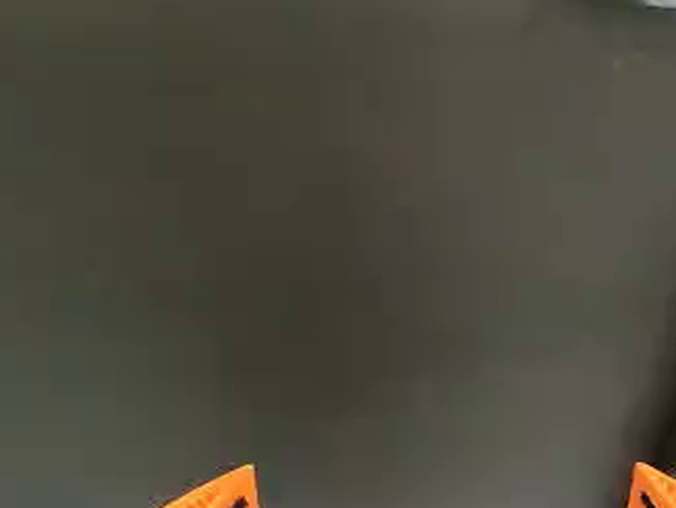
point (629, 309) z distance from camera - 13.9 inches.
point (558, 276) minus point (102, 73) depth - 2.0 inches.
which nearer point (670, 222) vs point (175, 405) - Point (670, 222).
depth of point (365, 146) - 11.9 inches.
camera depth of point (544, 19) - 10.7 inches.
